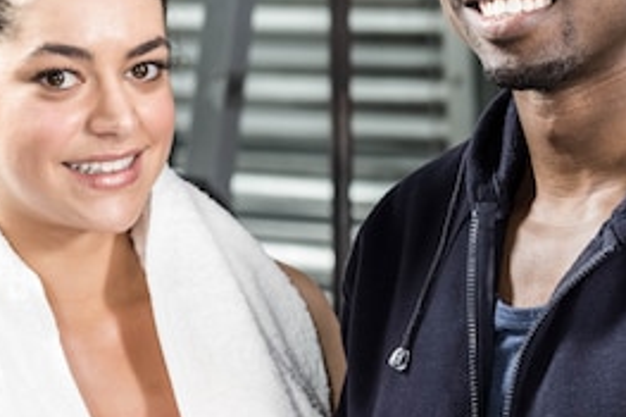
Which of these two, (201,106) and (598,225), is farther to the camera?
(201,106)

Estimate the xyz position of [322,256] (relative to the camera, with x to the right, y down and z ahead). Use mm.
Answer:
(18, 89, 4533)

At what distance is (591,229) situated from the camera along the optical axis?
1.89m

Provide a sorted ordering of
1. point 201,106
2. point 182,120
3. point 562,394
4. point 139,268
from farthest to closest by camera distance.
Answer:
point 182,120 > point 201,106 > point 139,268 > point 562,394

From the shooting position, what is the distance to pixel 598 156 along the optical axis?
75.0 inches

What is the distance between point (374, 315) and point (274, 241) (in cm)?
255

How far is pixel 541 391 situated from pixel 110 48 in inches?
18.8

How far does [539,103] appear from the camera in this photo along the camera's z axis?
191 centimetres

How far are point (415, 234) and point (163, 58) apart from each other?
264 millimetres

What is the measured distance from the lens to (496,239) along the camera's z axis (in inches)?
76.8

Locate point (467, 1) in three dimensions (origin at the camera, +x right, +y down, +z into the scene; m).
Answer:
(0.12, -0.16, 1.86)

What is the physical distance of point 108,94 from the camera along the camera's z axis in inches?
79.5

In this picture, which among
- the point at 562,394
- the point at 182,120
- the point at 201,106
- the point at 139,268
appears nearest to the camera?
the point at 562,394

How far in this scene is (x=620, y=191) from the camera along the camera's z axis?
1.89 meters

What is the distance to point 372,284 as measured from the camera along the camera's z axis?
6.71 feet

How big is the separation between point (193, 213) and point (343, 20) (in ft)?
3.73

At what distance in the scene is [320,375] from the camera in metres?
2.20

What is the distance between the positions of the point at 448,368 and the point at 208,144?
1950 millimetres

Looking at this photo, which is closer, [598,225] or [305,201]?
[598,225]

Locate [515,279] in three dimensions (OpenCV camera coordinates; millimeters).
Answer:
(161, 57, 1934)

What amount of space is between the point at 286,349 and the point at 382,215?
0.61ft

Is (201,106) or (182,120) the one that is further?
(182,120)

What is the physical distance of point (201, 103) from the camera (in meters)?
3.87
